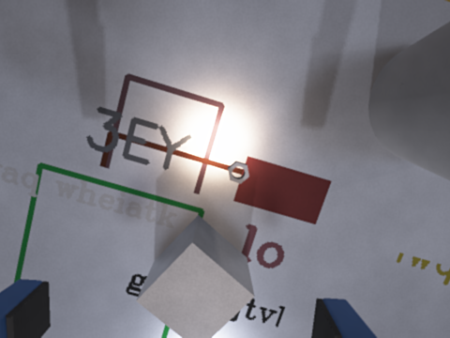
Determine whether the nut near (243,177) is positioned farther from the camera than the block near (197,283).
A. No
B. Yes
B
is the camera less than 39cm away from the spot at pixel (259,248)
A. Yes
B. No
A
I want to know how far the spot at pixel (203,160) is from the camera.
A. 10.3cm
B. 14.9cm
B
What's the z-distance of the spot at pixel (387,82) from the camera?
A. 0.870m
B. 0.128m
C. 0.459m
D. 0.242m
B
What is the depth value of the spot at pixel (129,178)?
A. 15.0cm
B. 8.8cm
A
